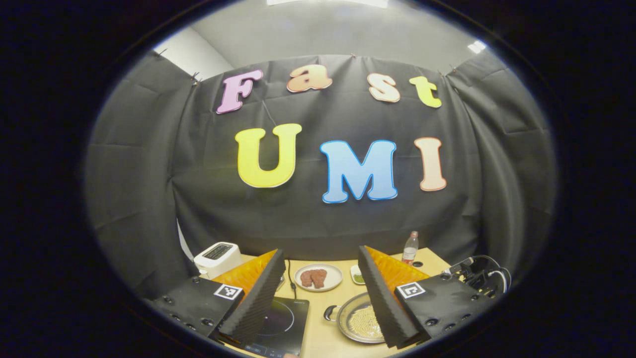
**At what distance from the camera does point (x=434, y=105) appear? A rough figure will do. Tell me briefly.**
Its depth is about 27 inches.

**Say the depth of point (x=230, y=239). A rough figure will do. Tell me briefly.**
Its depth is about 31 inches.

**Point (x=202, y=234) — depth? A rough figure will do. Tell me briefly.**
Somewhere near 31 inches.

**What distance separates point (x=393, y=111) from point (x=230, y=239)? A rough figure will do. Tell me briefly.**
Around 49 inches.

